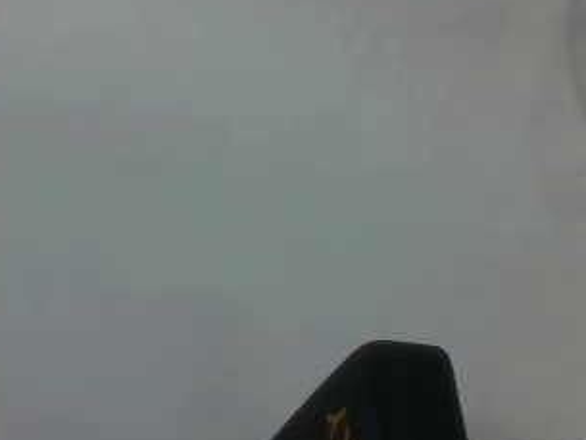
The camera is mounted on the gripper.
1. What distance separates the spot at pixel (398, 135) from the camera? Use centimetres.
35.1
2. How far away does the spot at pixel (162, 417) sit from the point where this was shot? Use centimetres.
30.1
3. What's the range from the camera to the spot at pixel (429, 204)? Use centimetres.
33.6
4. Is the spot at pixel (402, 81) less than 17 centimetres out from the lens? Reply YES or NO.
NO
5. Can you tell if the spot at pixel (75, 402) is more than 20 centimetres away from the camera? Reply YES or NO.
YES
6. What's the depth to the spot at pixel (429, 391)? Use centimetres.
20.6
